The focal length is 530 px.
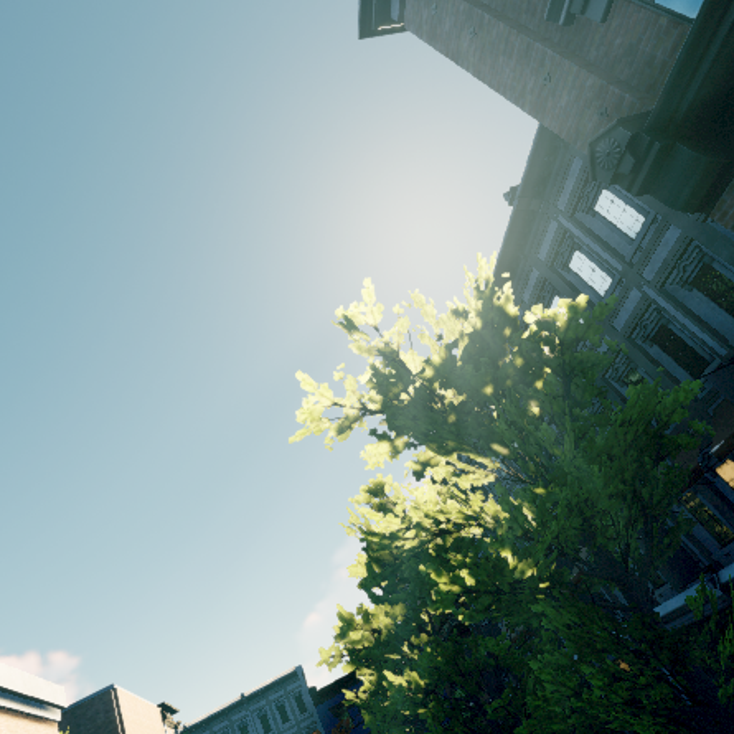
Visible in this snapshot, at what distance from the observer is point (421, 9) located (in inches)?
386

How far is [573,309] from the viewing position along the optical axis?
7.66 metres

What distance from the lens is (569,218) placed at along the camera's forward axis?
13947 mm

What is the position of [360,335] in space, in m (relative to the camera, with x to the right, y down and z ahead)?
(-0.11, -0.45, 7.96)

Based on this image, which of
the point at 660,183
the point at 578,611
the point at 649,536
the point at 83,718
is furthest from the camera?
the point at 83,718

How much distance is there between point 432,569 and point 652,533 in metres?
3.31

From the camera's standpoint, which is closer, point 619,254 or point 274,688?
point 619,254

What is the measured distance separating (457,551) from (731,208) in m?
12.7

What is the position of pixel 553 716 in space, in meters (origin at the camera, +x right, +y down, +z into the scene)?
(2.73, 5.17, 7.67)

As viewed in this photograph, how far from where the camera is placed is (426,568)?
8.07 m

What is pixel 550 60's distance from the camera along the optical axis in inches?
302

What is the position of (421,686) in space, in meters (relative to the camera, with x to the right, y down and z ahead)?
(1.60, 9.57, 15.43)

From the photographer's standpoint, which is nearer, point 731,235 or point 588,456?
point 588,456

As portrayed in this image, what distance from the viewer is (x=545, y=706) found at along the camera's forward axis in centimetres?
788

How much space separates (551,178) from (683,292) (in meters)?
4.39

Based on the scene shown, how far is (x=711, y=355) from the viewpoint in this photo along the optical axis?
38.8 ft

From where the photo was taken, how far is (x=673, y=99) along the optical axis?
240 inches

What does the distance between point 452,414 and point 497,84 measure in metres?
5.35

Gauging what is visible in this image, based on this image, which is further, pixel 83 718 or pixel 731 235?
pixel 83 718

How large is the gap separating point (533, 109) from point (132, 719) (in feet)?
91.5

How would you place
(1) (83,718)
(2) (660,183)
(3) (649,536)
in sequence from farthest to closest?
(1) (83,718), (3) (649,536), (2) (660,183)

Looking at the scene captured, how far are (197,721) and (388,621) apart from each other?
36.9 metres

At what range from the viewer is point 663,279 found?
1212 centimetres
